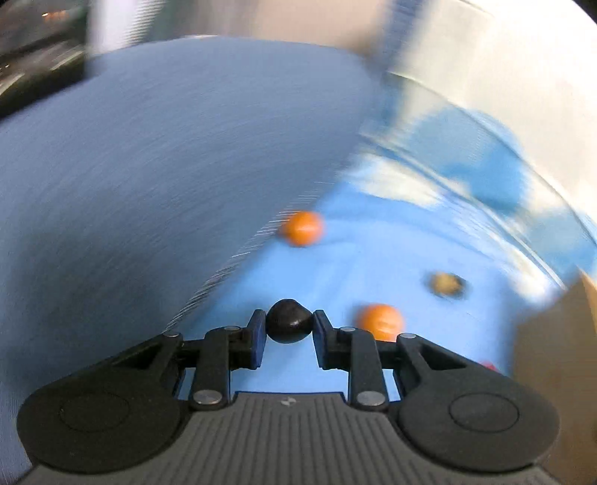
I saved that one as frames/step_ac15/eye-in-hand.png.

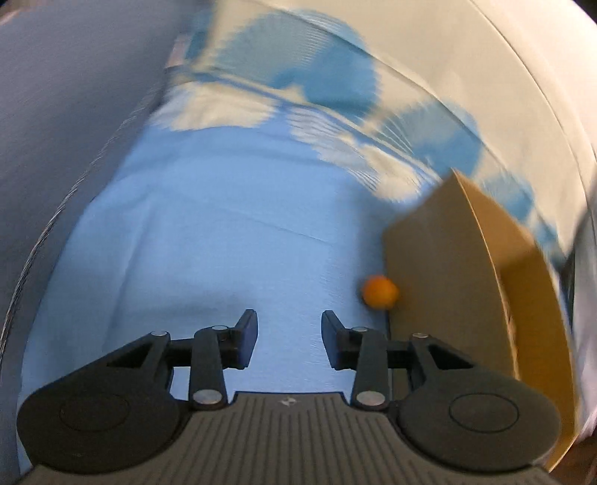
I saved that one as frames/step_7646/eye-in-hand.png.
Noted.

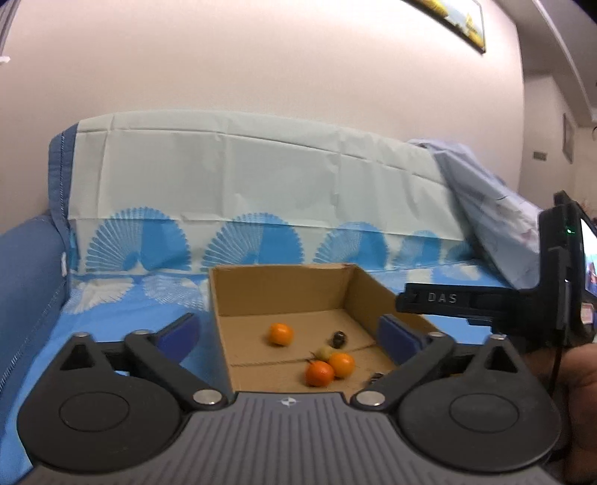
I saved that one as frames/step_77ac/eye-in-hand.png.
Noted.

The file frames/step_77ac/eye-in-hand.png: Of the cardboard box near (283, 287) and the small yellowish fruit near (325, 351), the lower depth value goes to the small yellowish fruit.
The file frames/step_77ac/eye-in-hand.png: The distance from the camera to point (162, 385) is 7 centimeters.
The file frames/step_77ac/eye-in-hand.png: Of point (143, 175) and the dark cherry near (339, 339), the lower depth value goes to the dark cherry near (339, 339).
